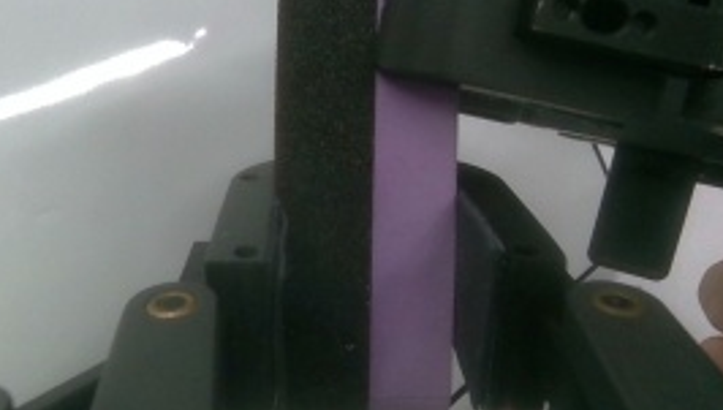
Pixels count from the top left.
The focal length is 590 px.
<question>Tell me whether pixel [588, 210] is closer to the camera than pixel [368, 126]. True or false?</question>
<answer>false</answer>
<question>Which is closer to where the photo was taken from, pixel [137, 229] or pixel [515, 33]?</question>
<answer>pixel [515, 33]</answer>
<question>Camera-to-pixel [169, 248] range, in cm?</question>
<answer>17 centimetres</answer>
